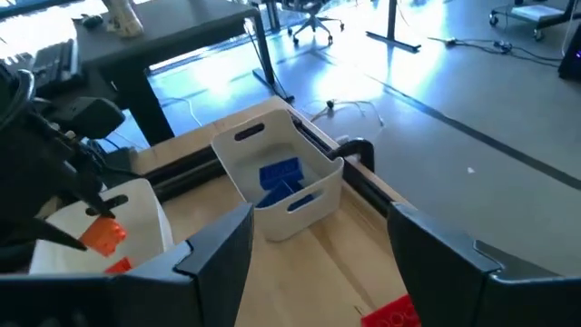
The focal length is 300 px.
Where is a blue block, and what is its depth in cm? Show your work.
Location: (285, 171)
Endpoints: (260, 180), (300, 167)
Apparent span = √((300 − 260)² + (180 − 167)²) = 42 px
Physical span ≈ 6.3 cm
Distance from the camera = focal length × physical span / apparent span = 300 × 6.3 / 42 = 45.0 cm
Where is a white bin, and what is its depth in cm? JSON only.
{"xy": [265, 141], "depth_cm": 51.9}
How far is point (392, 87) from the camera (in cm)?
230.8
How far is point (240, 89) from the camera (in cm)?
264.9
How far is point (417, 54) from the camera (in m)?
2.671
